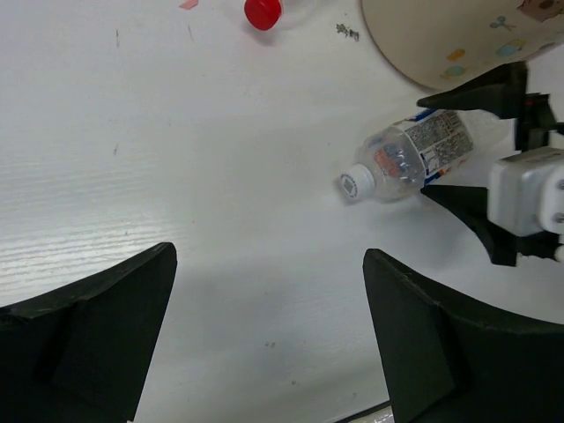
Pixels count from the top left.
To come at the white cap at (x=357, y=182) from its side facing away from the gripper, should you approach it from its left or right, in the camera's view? right
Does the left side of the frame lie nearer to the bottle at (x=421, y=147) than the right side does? no
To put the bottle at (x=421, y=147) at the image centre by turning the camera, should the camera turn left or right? right
